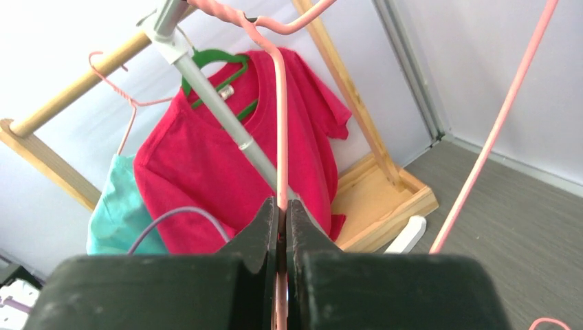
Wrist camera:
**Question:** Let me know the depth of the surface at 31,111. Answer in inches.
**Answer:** Roughly 18.6in.

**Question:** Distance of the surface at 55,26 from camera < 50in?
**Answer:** Yes.

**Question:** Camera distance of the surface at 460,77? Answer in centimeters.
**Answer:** Roughly 59.4cm.

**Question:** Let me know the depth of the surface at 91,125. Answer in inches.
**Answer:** Depth: 24.3in.

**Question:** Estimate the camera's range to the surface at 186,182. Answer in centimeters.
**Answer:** I'd say 48.1cm.

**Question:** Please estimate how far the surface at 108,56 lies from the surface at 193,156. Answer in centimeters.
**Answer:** Best guess: 20.5cm.

